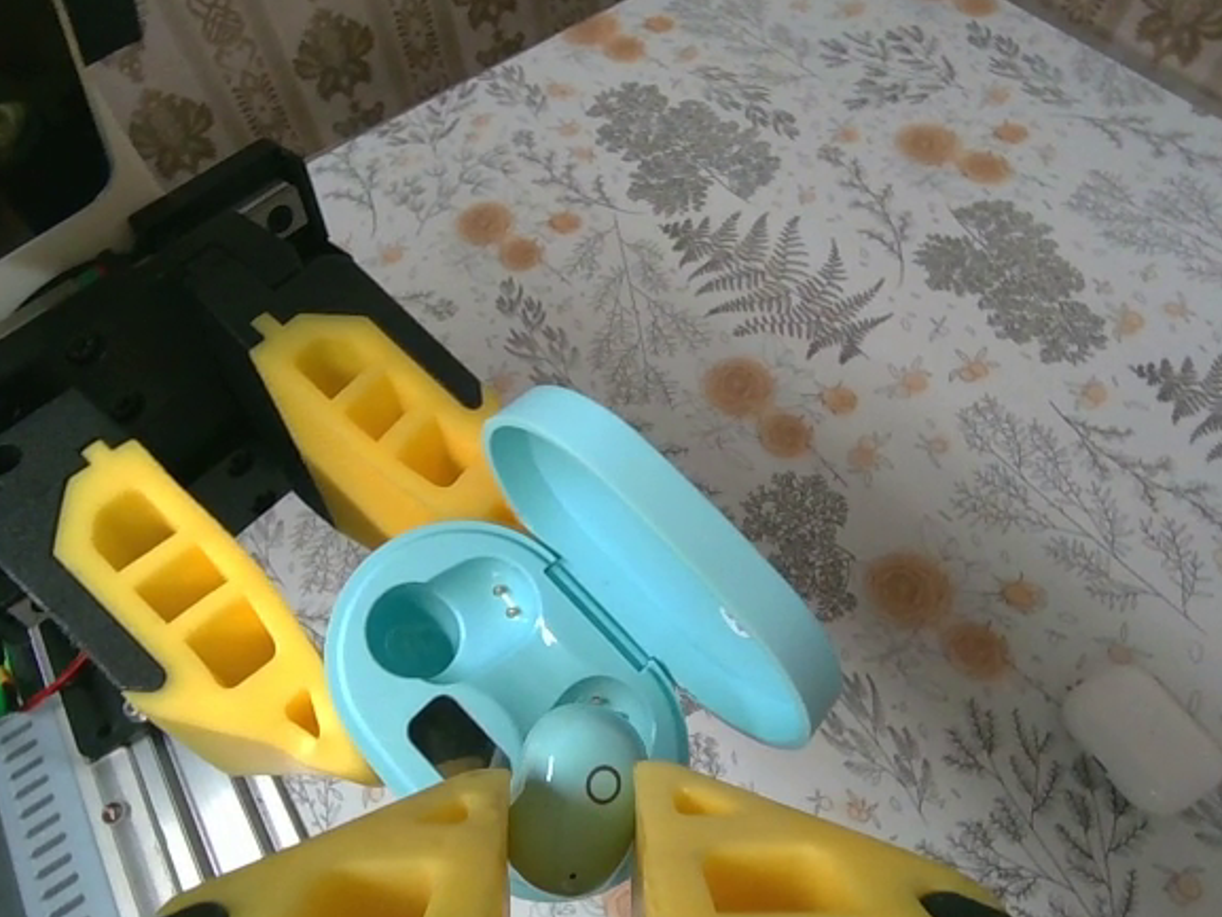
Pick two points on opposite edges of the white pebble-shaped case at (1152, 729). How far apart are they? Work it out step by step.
Real span ≈ 4.3 cm
Endpoints: (1108, 773), (1178, 705)
Span in pixels = √((1178 - 1108)² + (773 - 705)²) = 98 px
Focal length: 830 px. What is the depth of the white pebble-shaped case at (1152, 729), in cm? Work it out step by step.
Distance from the camera = focal length · real span / span in pixels = 830 · 4.3 / 98 = 36.4 cm
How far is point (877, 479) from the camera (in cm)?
44.4
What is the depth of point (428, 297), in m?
0.543
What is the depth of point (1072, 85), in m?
0.568
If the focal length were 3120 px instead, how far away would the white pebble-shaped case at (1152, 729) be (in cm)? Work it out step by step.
Distance from the camera = focal length · real span / span in pixels = 3120 · 4.3 / 98 = 136.9 cm
